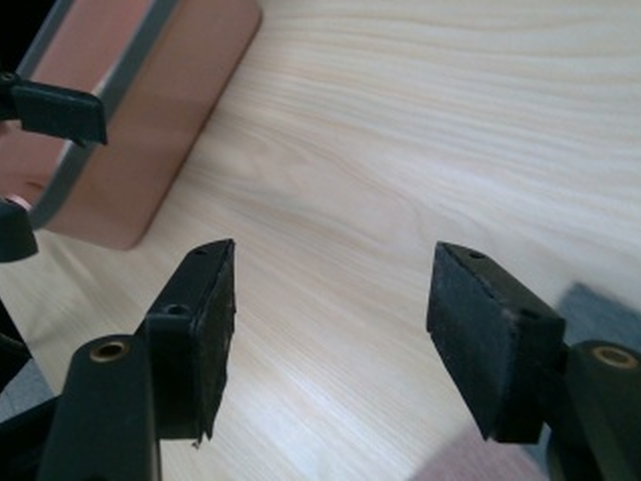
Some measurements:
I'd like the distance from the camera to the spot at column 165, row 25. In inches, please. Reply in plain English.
Relative to the camera, the spot at column 165, row 25 sits at a depth of 11.7 in.
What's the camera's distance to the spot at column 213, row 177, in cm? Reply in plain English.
In this image, the depth of the spot at column 213, row 177 is roughly 33.5 cm.
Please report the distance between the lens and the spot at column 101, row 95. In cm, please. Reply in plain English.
Along the camera's viewing axis, the spot at column 101, row 95 is 28.2 cm out.
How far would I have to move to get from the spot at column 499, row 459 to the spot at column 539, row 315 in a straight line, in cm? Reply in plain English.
The Euclidean distance from the spot at column 499, row 459 to the spot at column 539, row 315 measures 12.0 cm.
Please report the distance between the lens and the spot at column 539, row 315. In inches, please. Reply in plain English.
From the viewpoint of this photo, the spot at column 539, row 315 is 2.8 in away.
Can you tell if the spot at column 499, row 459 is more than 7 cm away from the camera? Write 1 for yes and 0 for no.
1
